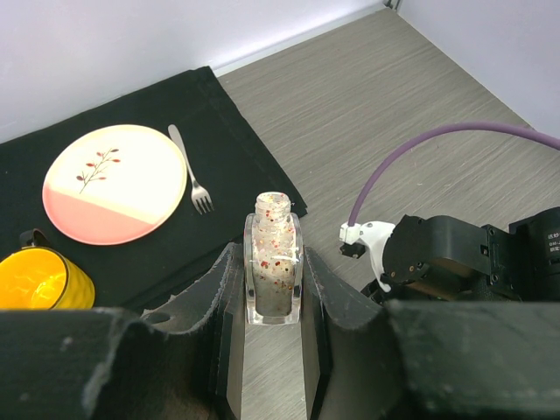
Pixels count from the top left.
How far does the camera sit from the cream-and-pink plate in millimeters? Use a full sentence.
The cream-and-pink plate is at a depth of 520 millimetres.

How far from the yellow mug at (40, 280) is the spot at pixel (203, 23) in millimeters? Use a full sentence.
The real-world distance between the spot at pixel (203, 23) and the yellow mug at (40, 280) is approximately 470 millimetres.

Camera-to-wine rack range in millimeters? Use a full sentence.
I can't see the wine rack here.

